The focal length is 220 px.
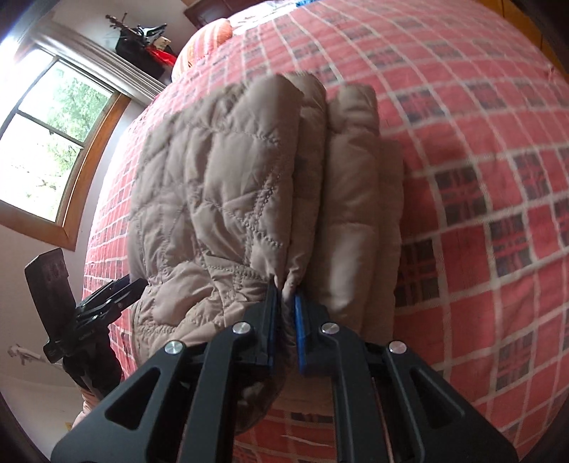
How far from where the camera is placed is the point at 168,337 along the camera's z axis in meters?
0.119

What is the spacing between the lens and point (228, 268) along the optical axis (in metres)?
0.126

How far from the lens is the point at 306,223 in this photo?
122mm

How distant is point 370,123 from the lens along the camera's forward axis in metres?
0.128

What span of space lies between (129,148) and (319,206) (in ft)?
2.624

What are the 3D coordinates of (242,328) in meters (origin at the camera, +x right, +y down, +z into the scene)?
(-0.017, 0.036, 0.078)

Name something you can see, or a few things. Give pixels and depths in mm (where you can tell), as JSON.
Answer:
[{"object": "window", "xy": [46, 142]}, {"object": "jacket", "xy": [221, 185], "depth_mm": 138}]

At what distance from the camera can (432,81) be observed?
0.521ft

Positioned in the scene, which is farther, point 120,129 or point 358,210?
point 120,129

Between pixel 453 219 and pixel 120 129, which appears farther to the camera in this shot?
pixel 120 129

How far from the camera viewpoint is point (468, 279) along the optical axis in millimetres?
120

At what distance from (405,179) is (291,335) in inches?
5.88

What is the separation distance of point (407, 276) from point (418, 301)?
21 millimetres

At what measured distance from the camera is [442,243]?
0.137 metres

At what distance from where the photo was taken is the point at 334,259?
0.119 metres

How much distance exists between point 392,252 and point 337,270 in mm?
47

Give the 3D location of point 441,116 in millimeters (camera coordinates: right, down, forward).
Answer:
(153, -116, 150)

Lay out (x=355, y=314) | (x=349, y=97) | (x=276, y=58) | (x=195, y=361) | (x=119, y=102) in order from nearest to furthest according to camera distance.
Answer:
1. (x=195, y=361)
2. (x=355, y=314)
3. (x=349, y=97)
4. (x=276, y=58)
5. (x=119, y=102)
